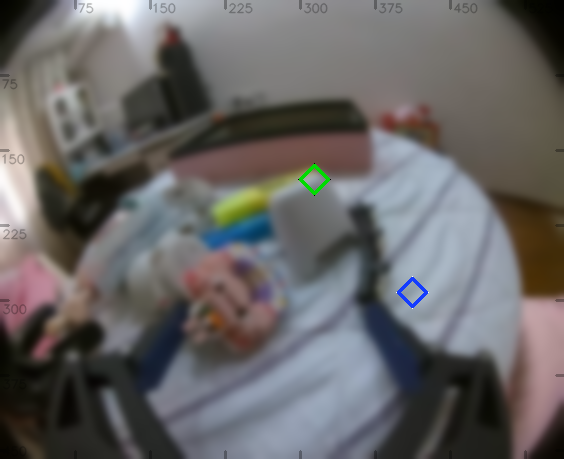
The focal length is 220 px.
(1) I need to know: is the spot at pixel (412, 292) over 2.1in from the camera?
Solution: Yes
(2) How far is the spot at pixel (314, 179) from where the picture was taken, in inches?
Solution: 5.2in.
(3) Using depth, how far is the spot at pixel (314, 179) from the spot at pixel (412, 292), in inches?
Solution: 3.6in or so.
